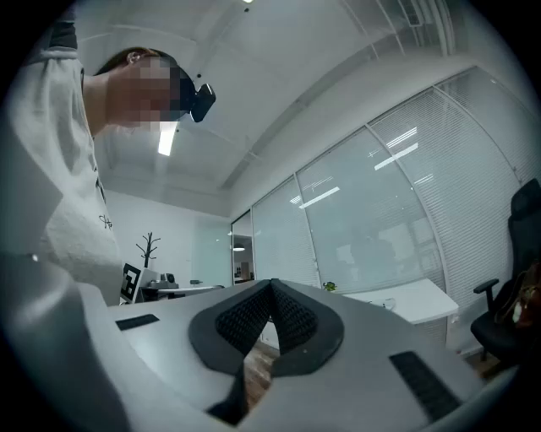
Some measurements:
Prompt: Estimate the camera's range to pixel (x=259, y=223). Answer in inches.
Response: 84.1in

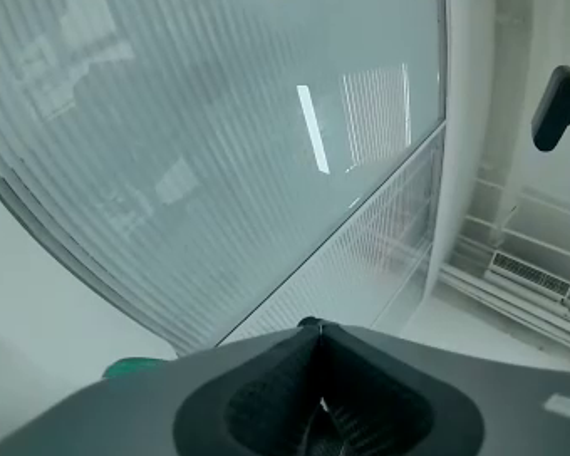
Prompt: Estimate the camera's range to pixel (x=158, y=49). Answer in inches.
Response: 14.0in

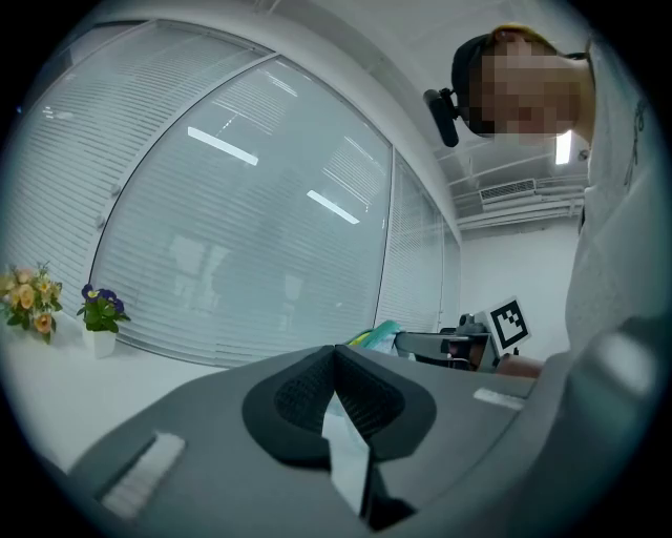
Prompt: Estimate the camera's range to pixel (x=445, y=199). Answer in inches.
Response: 73.4in

